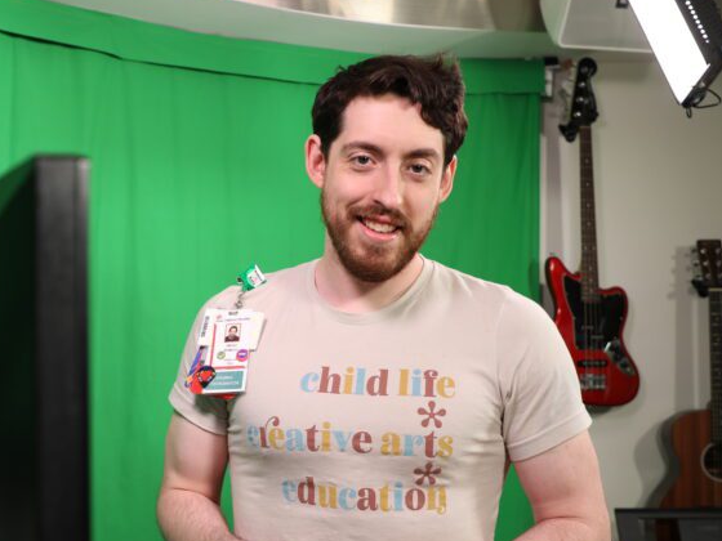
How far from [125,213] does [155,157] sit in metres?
0.23

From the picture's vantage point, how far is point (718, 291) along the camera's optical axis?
3.71 metres

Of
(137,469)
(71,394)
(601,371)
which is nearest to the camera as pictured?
(71,394)

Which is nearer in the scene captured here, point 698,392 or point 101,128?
point 101,128

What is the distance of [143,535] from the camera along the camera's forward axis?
120 inches

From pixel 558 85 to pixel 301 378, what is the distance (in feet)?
8.98

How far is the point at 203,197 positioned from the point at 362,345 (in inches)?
80.5

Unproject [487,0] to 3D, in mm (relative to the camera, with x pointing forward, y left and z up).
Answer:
(3534, -447, 965)

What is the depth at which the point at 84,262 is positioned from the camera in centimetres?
39

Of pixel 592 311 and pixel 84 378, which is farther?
pixel 592 311

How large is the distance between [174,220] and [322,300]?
1.89 metres

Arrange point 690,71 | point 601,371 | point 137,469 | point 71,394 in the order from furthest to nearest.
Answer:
point 601,371
point 137,469
point 690,71
point 71,394

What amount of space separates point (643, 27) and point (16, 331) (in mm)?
2588

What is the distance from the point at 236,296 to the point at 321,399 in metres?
0.27

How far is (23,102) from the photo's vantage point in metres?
2.95

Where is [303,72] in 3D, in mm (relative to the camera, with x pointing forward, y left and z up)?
(3597, 219, 739)

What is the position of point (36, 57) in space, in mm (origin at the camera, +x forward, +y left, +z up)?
(2988, 1037, 684)

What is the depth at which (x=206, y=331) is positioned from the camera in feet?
4.87

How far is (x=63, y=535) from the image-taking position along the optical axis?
382 millimetres

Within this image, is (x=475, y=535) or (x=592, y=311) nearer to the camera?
(x=475, y=535)

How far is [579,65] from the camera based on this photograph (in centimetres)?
369

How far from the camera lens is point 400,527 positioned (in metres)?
1.35

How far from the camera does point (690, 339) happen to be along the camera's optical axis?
381cm
